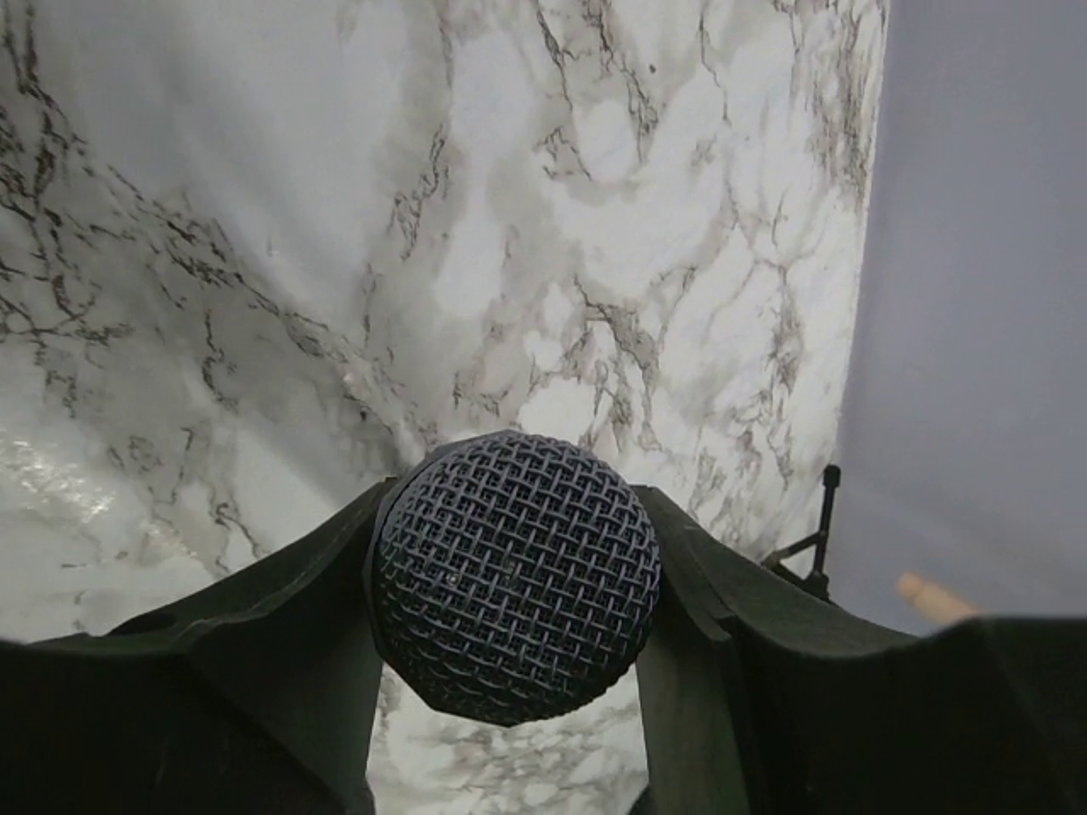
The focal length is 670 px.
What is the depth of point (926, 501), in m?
0.616
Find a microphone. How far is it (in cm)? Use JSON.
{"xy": [512, 573], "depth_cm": 10.5}
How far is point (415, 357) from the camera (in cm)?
24.2
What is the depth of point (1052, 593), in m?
0.571
